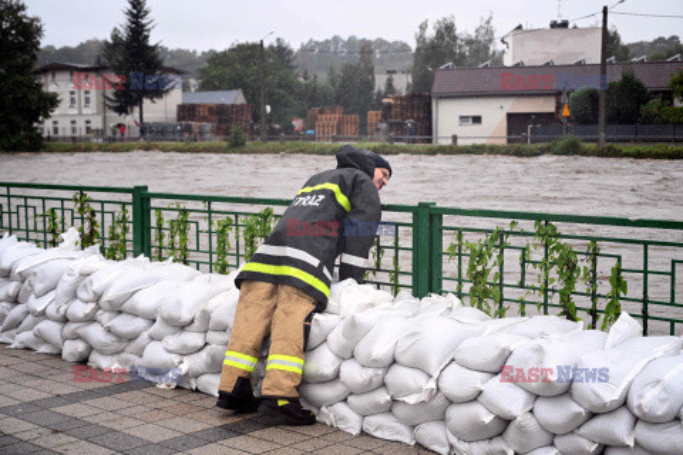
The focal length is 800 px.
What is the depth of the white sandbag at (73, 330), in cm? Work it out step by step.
Endpoints: (65, 324), (88, 324)
Actual size ~ 16.9 cm
Apparent size = 88 - 65 = 23 px
Distance = focal length * actual size / apparent size = 800 * 16.9 / 23 = 587.8 cm
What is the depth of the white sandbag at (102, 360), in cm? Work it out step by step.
Endpoints: (88, 356), (116, 362)
Actual size ~ 20.3 cm
Apparent size = sqrt((116 - 88)**2 + (362 - 356)**2) = 29 px
Distance = focal length * actual size / apparent size = 800 * 20.3 / 29 = 560.0 cm
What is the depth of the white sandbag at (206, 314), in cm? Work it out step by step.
Endpoints: (226, 291), (194, 332)
Actual size ~ 33.2 cm
Apparent size = sqrt((226 - 194)**2 + (332 - 291)**2) = 52 px
Distance = focal length * actual size / apparent size = 800 * 33.2 / 52 = 510.8 cm
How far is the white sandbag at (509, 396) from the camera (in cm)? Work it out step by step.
Endpoints: (484, 384), (528, 411)
Actual size ~ 24.3 cm
Apparent size = sqrt((528 - 484)**2 + (411 - 384)**2) = 52 px
Distance = focal length * actual size / apparent size = 800 * 24.3 / 52 = 373.8 cm
